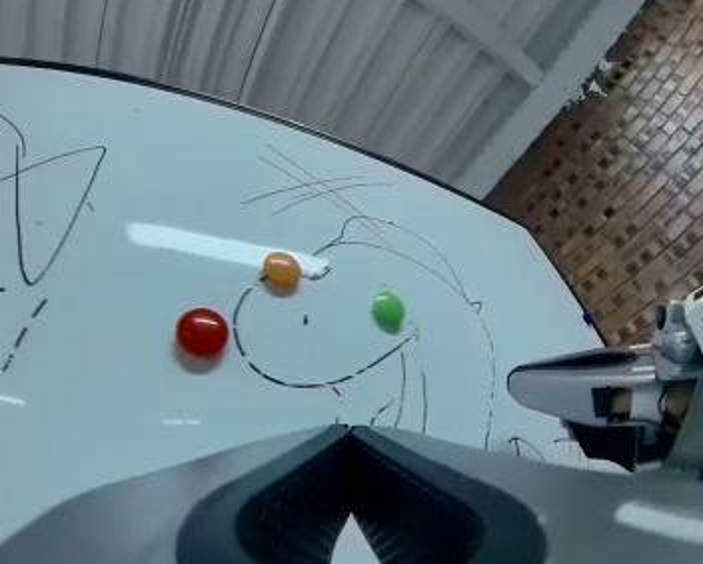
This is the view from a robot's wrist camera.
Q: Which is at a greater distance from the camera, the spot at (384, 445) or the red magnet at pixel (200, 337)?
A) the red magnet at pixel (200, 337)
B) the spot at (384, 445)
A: A
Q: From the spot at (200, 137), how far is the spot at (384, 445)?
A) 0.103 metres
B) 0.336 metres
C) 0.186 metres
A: B
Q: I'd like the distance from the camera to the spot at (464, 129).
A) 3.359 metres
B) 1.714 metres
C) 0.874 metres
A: B
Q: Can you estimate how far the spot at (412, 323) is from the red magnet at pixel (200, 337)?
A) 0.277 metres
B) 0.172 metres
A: B
